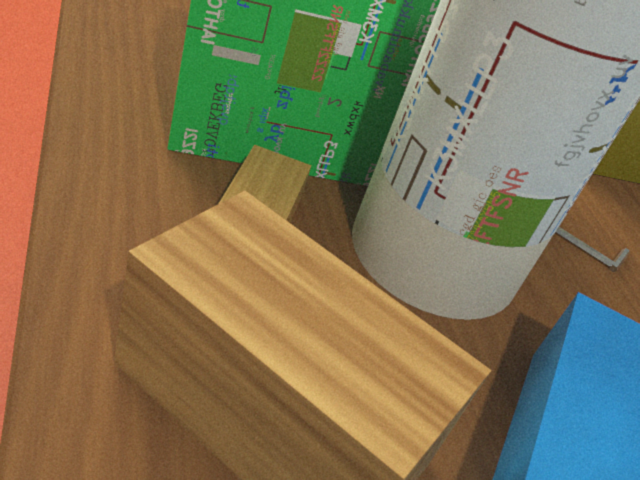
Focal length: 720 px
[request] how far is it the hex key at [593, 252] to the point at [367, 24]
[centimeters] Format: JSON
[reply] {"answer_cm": 16}
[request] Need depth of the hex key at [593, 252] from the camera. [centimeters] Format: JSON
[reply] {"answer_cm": 34}
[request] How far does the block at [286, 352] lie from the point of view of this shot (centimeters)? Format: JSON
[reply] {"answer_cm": 18}
